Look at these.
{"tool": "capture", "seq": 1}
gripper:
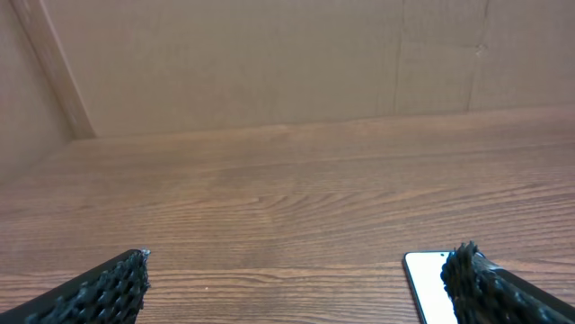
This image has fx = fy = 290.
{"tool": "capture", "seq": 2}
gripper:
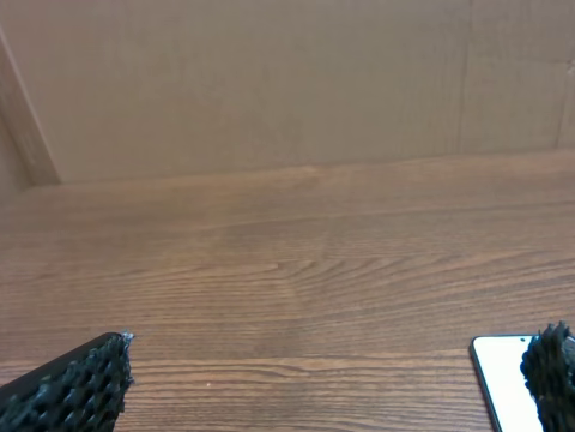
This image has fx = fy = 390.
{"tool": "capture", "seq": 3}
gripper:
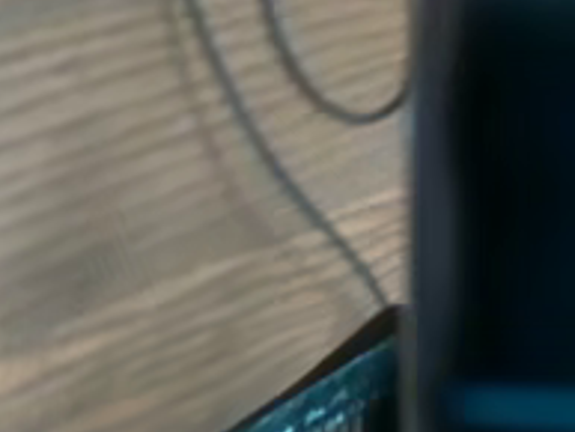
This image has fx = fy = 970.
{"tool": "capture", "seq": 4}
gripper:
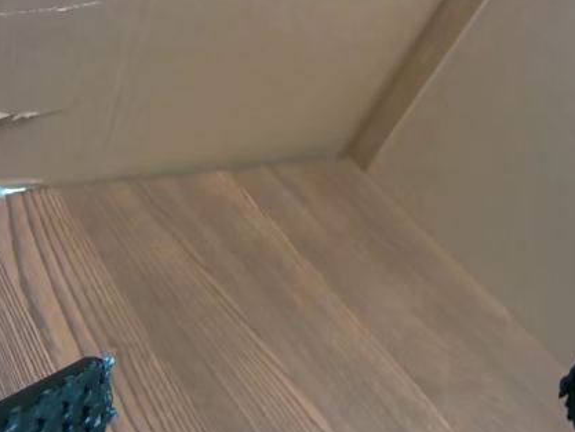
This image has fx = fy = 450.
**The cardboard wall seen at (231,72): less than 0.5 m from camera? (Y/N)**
N

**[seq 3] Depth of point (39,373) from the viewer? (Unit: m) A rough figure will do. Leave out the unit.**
0.33

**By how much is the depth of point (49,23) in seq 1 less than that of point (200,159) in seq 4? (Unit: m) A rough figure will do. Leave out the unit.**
0.20

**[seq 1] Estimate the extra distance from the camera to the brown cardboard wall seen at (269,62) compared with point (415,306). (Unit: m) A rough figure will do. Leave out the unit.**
0.32

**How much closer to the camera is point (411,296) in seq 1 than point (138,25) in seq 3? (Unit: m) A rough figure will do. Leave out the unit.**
0.13

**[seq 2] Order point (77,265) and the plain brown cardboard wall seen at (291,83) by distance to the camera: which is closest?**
point (77,265)

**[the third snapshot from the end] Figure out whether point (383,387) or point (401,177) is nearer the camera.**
point (383,387)

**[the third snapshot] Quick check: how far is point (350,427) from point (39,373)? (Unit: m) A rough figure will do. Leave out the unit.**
0.11

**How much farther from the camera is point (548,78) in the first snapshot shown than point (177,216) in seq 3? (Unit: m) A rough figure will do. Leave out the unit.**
0.17

